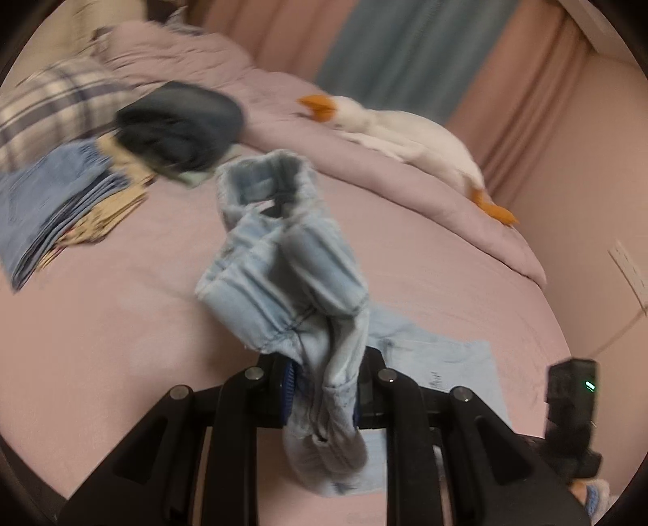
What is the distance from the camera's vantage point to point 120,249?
209mm

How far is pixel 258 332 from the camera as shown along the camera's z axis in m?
0.088

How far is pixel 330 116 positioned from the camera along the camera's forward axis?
64.2 cm

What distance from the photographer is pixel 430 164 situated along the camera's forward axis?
67.0 centimetres

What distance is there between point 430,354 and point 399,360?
0.053 metres

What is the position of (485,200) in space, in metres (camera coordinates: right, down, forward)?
(0.605, -0.240, 0.757)

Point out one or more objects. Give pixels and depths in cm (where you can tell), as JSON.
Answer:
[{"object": "pink bedsheet", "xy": [121, 344], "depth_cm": 15.2}, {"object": "rumpled pink duvet", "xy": [202, 60]}]

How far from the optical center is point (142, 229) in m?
0.242

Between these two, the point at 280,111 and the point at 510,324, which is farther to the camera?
the point at 280,111

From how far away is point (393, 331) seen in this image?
0.276 m

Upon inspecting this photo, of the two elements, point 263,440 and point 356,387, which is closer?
point 356,387

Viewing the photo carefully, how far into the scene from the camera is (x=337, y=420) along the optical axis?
7.7 cm

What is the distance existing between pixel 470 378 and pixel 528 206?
148.1 cm

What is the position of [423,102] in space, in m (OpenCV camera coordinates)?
(0.530, -0.864, 1.030)

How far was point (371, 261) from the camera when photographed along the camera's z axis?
1.252 feet

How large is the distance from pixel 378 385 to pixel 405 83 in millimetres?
1385

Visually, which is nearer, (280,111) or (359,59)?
(280,111)

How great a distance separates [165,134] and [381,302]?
395mm
